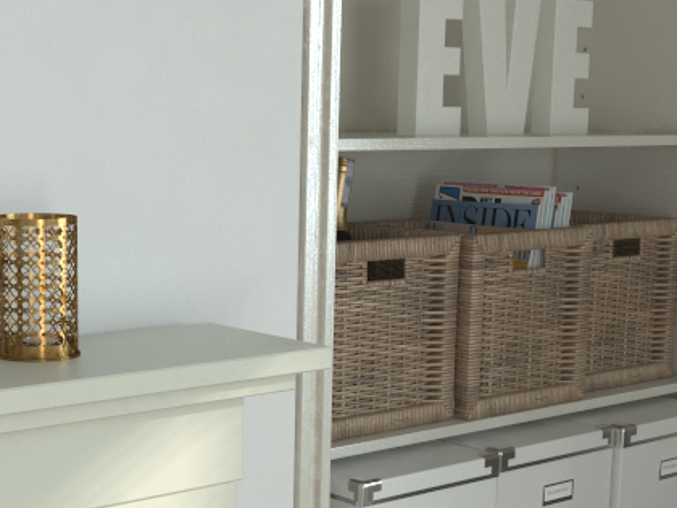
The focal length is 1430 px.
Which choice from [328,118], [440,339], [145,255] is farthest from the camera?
[440,339]

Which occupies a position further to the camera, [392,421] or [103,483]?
[392,421]

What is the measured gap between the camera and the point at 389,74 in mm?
2377

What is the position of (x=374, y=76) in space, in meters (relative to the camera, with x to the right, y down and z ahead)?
(0.06, -0.28, 2.36)

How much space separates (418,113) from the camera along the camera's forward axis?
2.08 m

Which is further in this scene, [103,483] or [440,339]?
[440,339]

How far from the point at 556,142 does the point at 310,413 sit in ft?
2.04

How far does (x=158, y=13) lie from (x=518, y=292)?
801mm

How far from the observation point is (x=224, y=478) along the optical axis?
4.89 feet

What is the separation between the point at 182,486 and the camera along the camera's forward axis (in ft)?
4.76

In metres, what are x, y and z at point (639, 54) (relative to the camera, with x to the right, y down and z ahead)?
(0.51, -0.34, 2.55)

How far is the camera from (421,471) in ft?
6.27

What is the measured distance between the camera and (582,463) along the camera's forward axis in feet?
7.13

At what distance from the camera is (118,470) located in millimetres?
1394

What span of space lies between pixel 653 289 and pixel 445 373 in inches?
20.7

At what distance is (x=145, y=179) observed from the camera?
5.25 ft

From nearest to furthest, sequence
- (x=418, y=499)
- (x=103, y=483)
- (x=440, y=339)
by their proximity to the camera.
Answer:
1. (x=103, y=483)
2. (x=418, y=499)
3. (x=440, y=339)

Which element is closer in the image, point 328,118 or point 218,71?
point 218,71

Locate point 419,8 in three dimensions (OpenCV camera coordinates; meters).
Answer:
(0.11, -0.34, 2.07)

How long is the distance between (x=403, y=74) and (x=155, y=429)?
0.85 meters

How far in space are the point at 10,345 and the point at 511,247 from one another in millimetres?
948

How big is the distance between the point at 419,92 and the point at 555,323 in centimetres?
43

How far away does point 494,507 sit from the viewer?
6.62 feet
